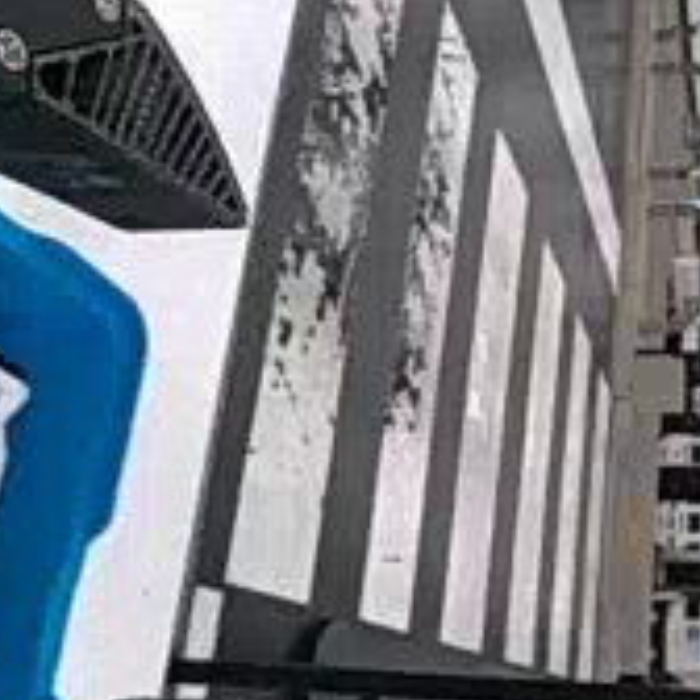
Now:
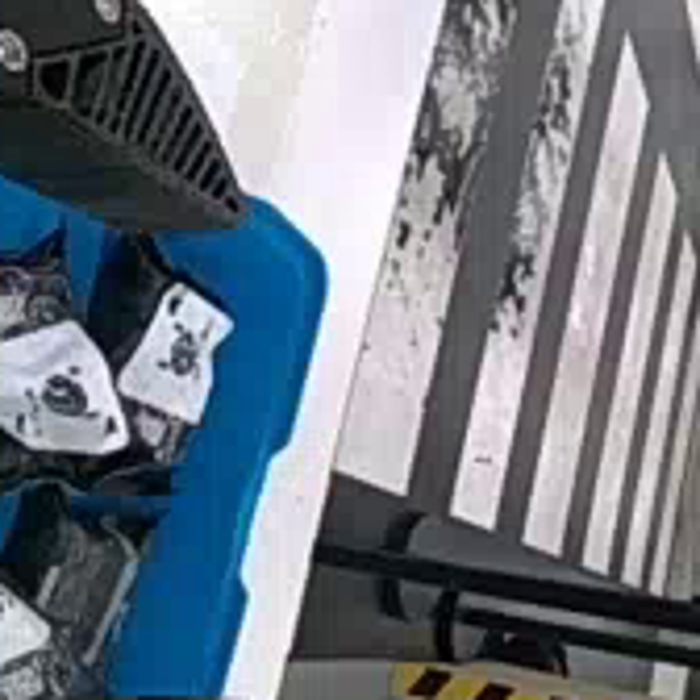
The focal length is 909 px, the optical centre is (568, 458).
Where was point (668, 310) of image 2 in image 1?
[567, 394]
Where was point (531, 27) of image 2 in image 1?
[401, 125]
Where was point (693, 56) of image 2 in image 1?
[566, 149]
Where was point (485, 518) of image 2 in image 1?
[398, 620]
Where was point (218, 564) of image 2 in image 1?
[23, 680]
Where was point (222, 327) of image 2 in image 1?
[16, 393]
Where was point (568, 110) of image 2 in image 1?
[447, 203]
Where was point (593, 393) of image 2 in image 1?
[499, 482]
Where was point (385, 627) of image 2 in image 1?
out of view
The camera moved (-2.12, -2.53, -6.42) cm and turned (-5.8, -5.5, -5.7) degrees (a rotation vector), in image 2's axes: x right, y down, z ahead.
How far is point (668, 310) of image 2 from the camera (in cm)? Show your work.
Match in image 1: (567, 394)
Lens distortion: small
Without the rotation = (567, 394) rotated by (5.8, 5.5, 5.7) degrees = (666, 305)
Parallax in y = 305 - 310 = -5 px, too small to triangulate
Depth by eye ≈ 551.4 cm
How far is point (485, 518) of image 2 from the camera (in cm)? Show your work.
Match in image 1: (398, 620)
Lens distortion: small
Without the rotation = (398, 620) rotated by (5.8, 5.5, 5.7) degrees = (478, 512)
Parallax in x = 478 - 485 = -7 px, too small to triangulate
Depth by eye ≈ 312.1 cm
